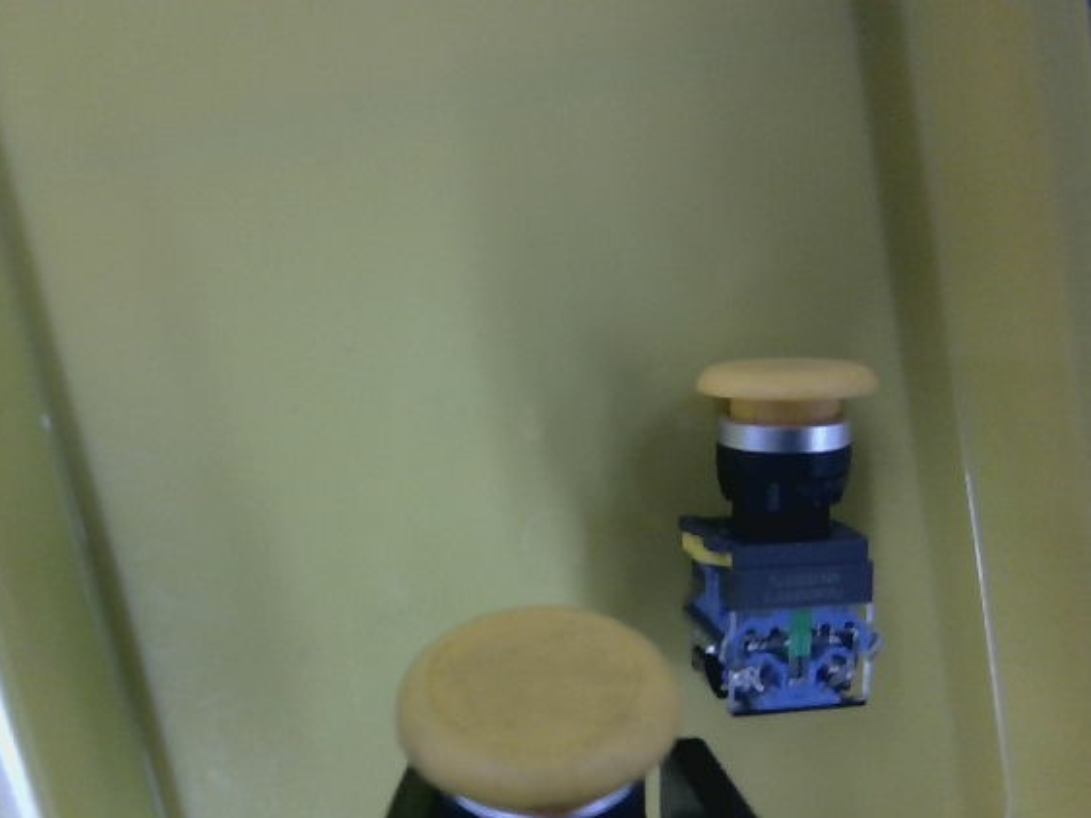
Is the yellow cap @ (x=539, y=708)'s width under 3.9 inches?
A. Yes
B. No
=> A. Yes
